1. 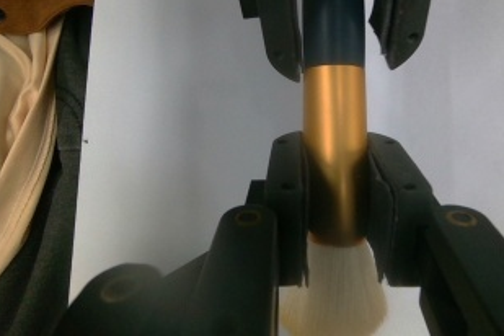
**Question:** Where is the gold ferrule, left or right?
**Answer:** right

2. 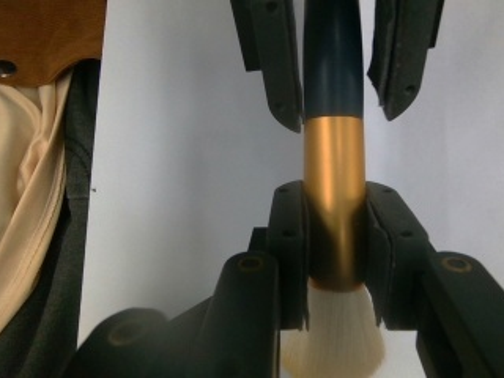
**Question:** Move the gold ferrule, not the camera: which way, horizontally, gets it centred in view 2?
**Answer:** left

